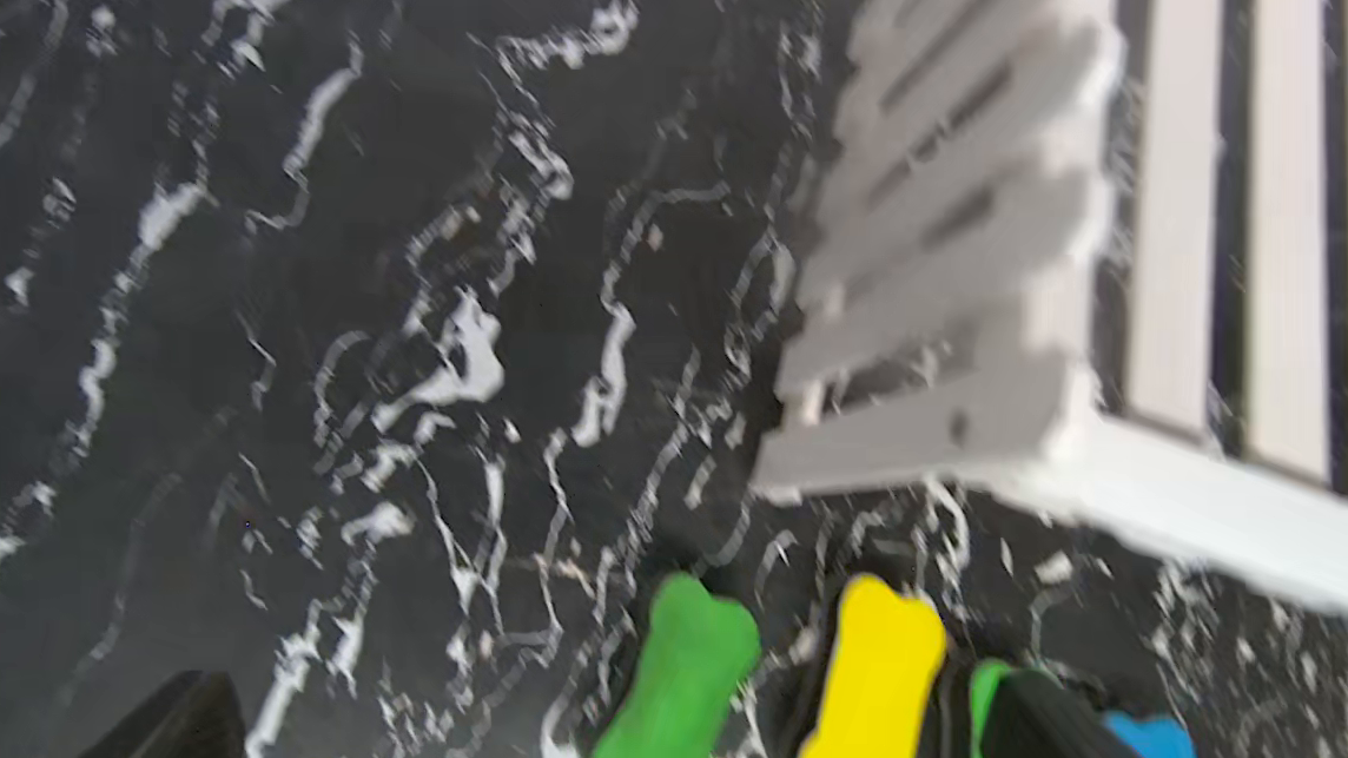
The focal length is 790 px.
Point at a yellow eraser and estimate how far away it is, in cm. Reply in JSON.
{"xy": [890, 644], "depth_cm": 27.5}
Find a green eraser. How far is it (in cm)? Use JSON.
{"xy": [700, 648], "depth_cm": 26.5}
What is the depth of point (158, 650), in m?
0.26
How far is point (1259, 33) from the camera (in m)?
0.22
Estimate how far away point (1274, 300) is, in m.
0.20
